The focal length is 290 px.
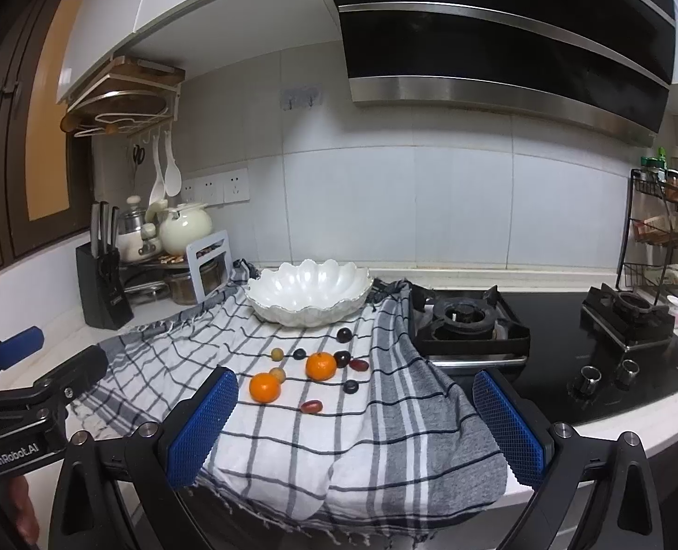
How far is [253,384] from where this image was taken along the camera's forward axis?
1.218ft

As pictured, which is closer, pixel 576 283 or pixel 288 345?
pixel 288 345

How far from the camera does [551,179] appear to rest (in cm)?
56.9

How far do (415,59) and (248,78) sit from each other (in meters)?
0.456

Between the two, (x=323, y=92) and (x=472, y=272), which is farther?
(x=472, y=272)

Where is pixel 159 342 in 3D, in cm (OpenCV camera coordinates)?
(-39.0, 14.2, 52.3)

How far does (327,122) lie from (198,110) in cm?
40.9

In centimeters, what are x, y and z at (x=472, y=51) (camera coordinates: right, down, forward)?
(25.9, -45.8, 40.1)

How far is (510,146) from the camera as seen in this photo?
569 millimetres

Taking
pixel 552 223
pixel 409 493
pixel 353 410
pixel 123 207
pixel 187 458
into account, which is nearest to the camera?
pixel 187 458

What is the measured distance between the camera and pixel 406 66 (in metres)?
0.454

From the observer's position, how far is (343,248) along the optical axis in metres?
0.754

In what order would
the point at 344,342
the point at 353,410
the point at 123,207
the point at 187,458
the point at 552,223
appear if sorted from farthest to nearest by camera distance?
the point at 123,207
the point at 552,223
the point at 344,342
the point at 353,410
the point at 187,458

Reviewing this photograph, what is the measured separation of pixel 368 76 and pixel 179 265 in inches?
23.90

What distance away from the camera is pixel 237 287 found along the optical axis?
0.742 m

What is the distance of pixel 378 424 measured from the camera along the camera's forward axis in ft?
1.016

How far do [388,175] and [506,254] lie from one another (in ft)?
1.223

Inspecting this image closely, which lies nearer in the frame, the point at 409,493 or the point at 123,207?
the point at 409,493

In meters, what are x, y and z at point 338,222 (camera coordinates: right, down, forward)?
(-0.001, -0.135, 0.731)

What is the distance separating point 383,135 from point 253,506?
2.483 ft

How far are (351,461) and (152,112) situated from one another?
86.6 cm

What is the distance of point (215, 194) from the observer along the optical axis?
2.500 feet

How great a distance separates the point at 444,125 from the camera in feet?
1.938
